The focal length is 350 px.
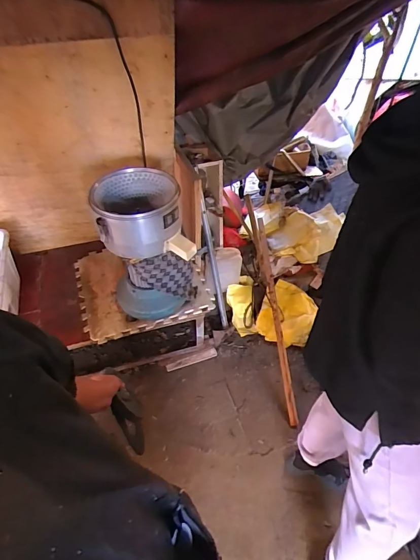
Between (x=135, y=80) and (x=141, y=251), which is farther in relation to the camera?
(x=135, y=80)

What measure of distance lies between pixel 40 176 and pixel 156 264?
29.37 inches

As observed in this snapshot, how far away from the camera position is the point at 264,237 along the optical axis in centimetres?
218.0

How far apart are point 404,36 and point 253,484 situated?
7.864ft

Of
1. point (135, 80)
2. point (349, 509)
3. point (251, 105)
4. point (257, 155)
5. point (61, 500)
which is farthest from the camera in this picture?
point (257, 155)

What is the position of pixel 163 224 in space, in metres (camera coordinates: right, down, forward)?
(-0.164, -0.192, 1.226)

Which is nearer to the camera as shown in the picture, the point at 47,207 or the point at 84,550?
the point at 84,550

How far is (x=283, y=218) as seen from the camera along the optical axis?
2.18 meters

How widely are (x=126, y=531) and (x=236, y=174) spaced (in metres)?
1.88

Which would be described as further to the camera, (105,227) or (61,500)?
(105,227)

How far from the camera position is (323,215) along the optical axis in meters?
2.07

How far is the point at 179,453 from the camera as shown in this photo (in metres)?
1.49

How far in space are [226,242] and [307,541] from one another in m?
1.58

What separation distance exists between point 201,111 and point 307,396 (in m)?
1.53

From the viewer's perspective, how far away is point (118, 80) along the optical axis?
1.43 m

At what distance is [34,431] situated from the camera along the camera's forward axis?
0.28 metres

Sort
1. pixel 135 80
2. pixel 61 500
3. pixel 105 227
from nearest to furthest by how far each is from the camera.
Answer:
pixel 61 500 < pixel 105 227 < pixel 135 80

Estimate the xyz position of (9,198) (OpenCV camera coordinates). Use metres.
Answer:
(-0.953, -0.388, 1.670)

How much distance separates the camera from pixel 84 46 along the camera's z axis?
1.32 meters

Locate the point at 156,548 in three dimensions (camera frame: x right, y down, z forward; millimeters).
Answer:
(-59, 294, 384)

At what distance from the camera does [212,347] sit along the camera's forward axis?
1882mm

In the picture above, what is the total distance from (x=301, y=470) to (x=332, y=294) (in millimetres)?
994

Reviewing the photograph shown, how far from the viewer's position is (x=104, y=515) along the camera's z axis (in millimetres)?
308
